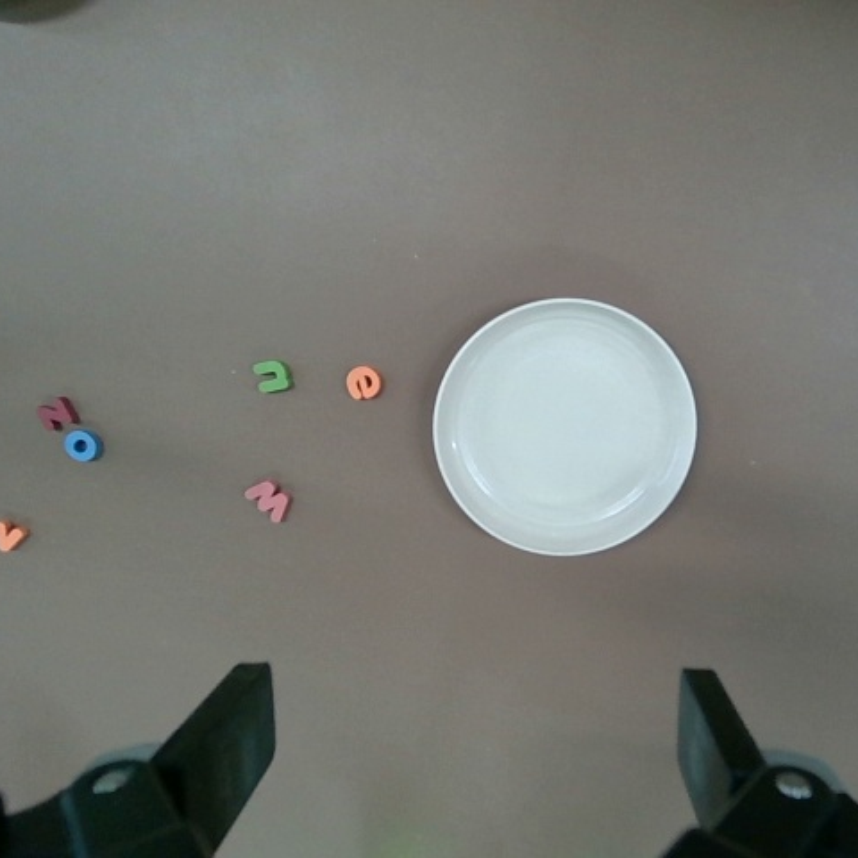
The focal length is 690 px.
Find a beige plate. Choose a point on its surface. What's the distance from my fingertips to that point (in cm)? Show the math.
Where the fingertips would meet: pixel (482, 683), depth ≈ 16.4 cm
Beige plate: pixel (565, 426), depth ≈ 54.1 cm
Ahead = object depth − fingertip depth = 54.1 − 16.4 = 37.7 cm
Right of the fingertips ≈ 4.0 cm
Down from the fingertips ≈ -6.4 cm
Distance = √(ahead² + right² + down²) = √(37.7² + 4.0² + (-6.4)²) = 38.4 cm
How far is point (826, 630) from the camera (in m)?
0.578
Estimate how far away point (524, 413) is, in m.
0.539
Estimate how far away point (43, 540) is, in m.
0.574
